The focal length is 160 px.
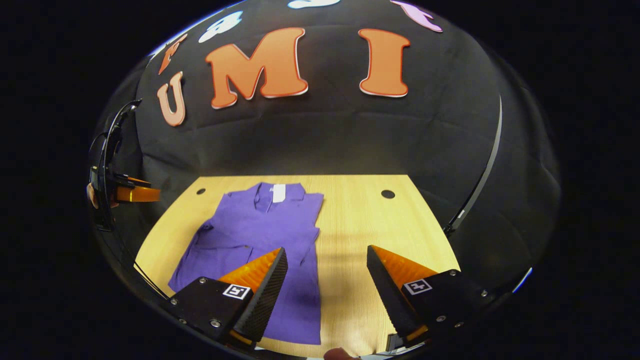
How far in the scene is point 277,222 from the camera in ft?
1.475

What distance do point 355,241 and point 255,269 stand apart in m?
0.347

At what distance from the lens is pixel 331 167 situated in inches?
25.77

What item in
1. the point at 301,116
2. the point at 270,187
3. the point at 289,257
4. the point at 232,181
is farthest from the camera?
the point at 232,181

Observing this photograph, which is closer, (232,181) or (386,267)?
(386,267)

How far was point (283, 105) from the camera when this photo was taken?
0.448 m

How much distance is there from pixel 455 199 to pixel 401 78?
2.221 feet

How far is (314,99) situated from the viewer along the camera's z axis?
43.3 cm

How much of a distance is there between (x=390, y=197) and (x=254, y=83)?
652 mm

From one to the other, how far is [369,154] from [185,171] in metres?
0.975

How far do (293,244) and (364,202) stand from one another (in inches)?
11.76

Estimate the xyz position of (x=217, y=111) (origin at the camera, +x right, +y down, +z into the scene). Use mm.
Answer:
(-384, -308, 442)

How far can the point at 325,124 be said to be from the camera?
503 mm

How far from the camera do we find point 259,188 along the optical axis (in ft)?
2.056

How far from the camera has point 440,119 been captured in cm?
42.2

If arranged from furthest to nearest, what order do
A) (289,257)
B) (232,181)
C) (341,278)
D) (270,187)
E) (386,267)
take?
(232,181)
(270,187)
(289,257)
(341,278)
(386,267)

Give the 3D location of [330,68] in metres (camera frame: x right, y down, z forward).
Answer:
(0.028, -0.381, 0.346)

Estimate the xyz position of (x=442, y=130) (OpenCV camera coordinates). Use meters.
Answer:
(0.462, -0.236, 0.450)

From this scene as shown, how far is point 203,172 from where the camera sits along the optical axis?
69.4cm

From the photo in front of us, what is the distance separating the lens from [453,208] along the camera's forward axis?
62.6cm

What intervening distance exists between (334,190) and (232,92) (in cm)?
56.0

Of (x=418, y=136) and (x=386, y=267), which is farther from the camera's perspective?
(x=418, y=136)

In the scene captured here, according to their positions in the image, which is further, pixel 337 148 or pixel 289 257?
pixel 337 148
